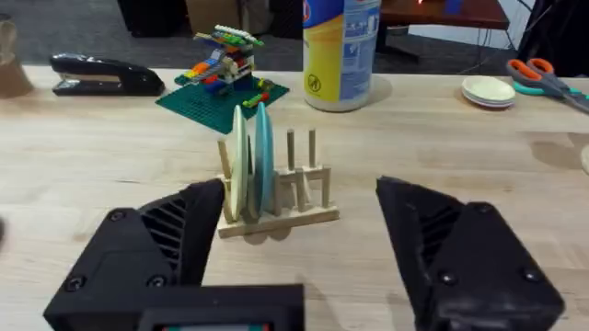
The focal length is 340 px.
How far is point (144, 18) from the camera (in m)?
3.094
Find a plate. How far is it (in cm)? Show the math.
Position in the image: (490, 88)
Endpoints: (462, 87), (513, 90)
Apparent size = sqrt((513 - 462)**2 + (90 - 87)**2) = 51 px
Actual size ~ 8.0 cm
Distance from the camera = focal length * actual size / apparent size = 340 * 8.0 / 51 = 53.3 cm
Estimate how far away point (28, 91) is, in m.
0.593
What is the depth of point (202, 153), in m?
0.456
